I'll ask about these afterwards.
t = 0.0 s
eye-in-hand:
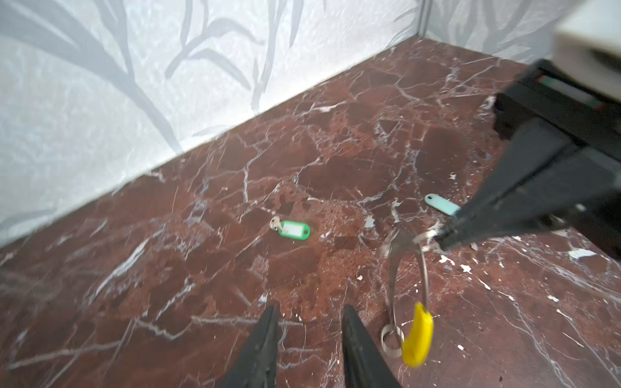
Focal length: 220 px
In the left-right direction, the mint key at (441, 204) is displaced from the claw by 19.6 cm to the right.
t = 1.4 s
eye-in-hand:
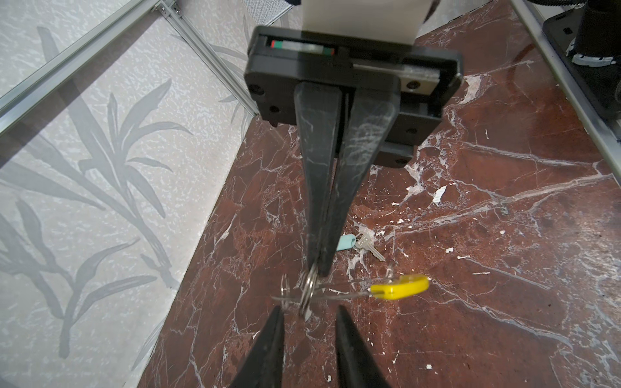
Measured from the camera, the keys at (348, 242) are 33.0 cm away.
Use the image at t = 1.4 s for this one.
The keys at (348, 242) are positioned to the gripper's right.
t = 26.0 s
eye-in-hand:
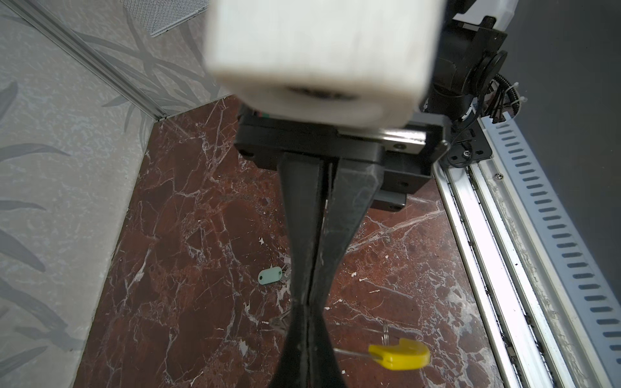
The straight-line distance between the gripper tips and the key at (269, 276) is 29.8 cm.
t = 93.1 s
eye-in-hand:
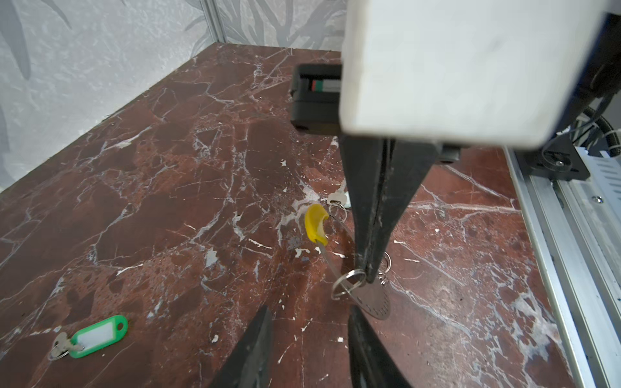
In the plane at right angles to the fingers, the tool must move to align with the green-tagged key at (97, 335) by 19.5 cm to the left and 11.3 cm down.
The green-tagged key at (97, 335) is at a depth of 20.1 cm.
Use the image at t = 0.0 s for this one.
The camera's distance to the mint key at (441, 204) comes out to 31.6 cm.
